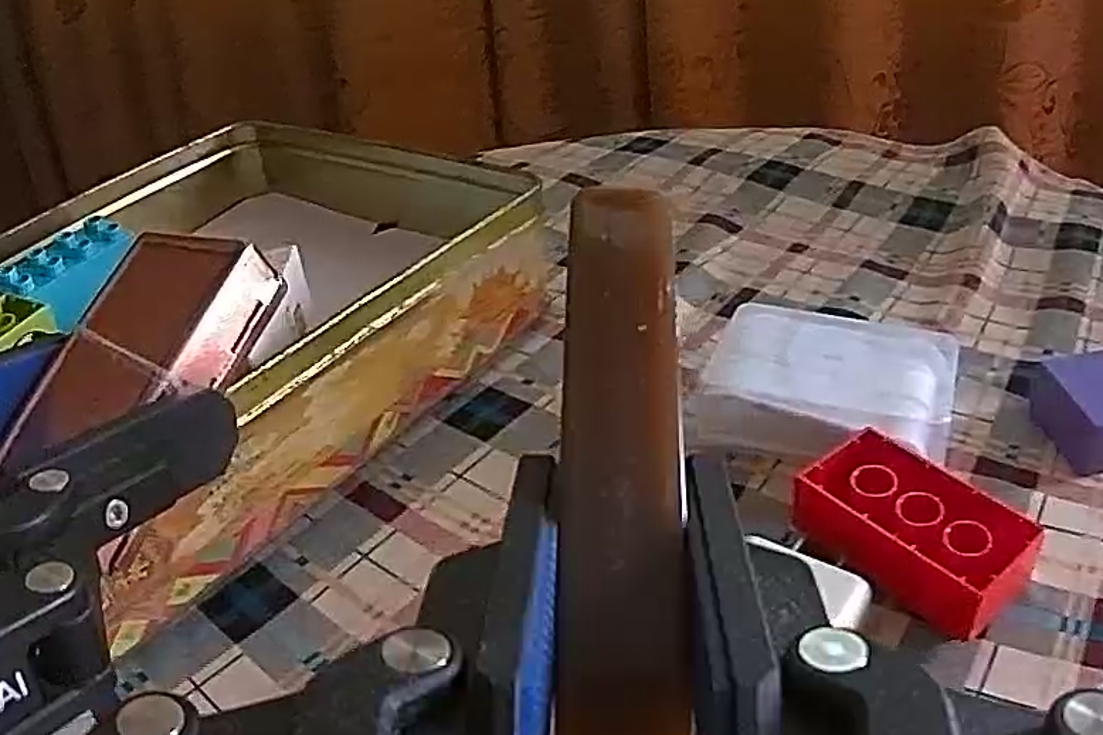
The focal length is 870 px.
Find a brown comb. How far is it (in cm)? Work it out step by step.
Position in the image: (620, 620)
Endpoints: (559, 530), (682, 530)
Size in the image = 682 − 559 = 123 px
Physical size ≈ 1.5 cm
Depth = focal length × physical size / size in the image = 870 × 1.5 / 123 = 10.6 cm
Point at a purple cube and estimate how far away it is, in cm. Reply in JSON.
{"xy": [1100, 403], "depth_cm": 24.1}
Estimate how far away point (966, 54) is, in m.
0.651
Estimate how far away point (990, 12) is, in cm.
61.5
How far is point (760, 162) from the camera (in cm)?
45.1
